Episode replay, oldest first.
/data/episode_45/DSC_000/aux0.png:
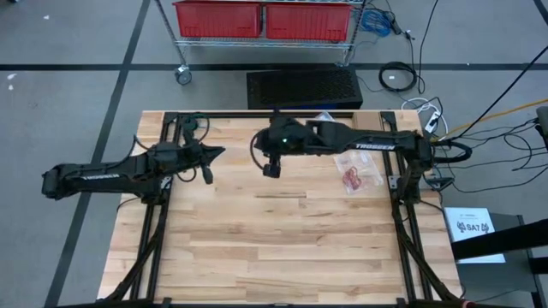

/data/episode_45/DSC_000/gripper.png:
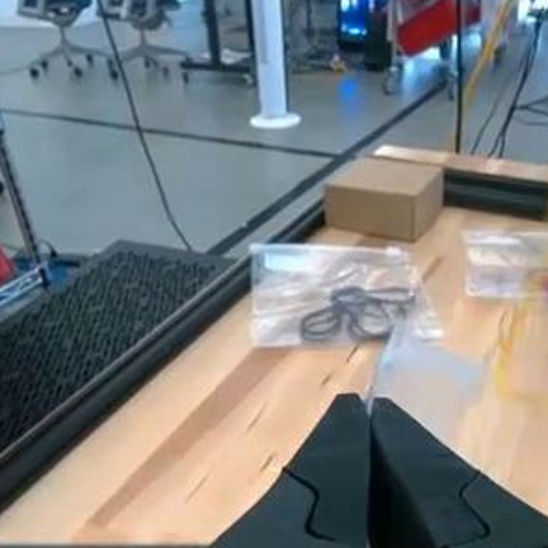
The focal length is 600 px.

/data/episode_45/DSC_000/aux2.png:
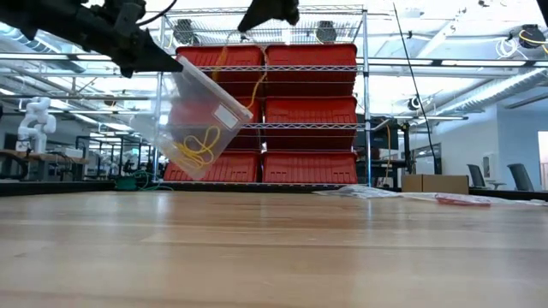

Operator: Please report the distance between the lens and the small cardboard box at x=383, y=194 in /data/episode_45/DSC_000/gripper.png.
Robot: 0.641 meters
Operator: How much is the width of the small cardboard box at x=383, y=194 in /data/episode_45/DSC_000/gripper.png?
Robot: 0.136 meters
